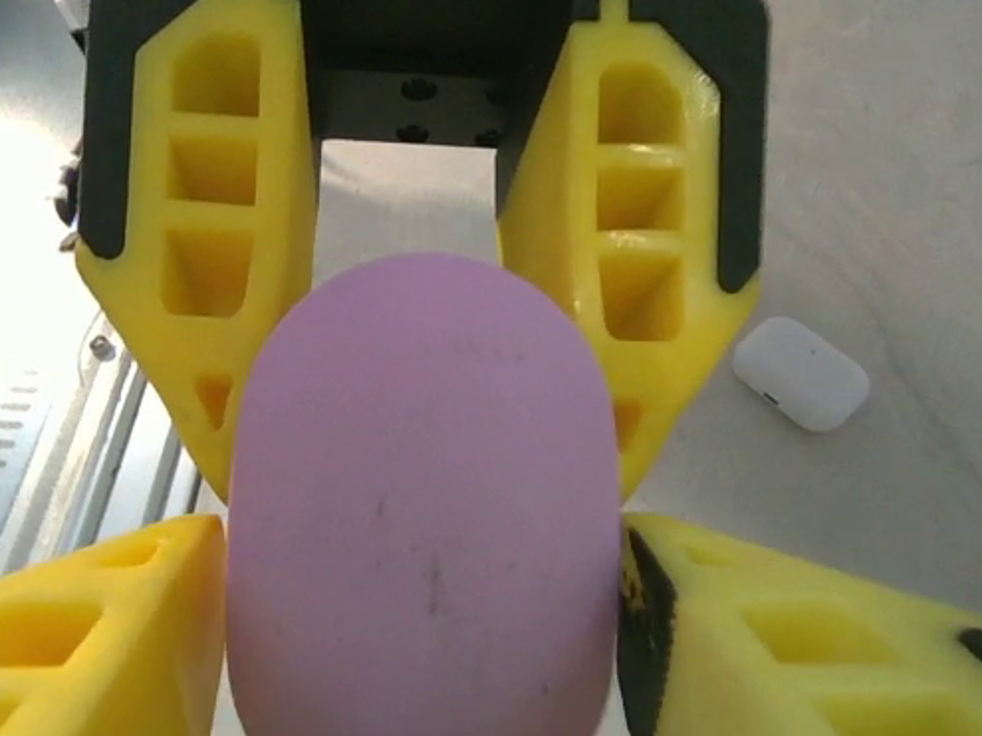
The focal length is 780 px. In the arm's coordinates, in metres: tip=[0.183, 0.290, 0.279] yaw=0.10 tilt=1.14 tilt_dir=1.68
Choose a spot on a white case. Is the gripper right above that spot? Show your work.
White case: pixel (802, 375)
Spot straight below the gripper: (419, 558)
Offset right in the picture ≈ 0.183 m
Offset up in the picture ≈ 0.165 m
Picture right, in the arm's axes = (cos(yaw), sin(yaw)) = (cos(0.10), sin(0.10)) = (0.995, 0.100)
Picture up, in the arm's axes = (-sin(yaw), cos(yaw)) = (-0.100, 0.995)
Move = offset right × picture right + offset up × picture up = 0.183 × (0.995, 0.100) + 0.165 × (-0.100, 0.995) = (0.166, 0.182) m
Goal = tip + move = (0.183, 0.290) + (0.166, 0.182) = (0.349, 0.472) m
Length of the move = √(0.166² + 0.182²) = 0.246 m
Lined up (within 0.02 m)? 0.246 ≥ 0.02, so no
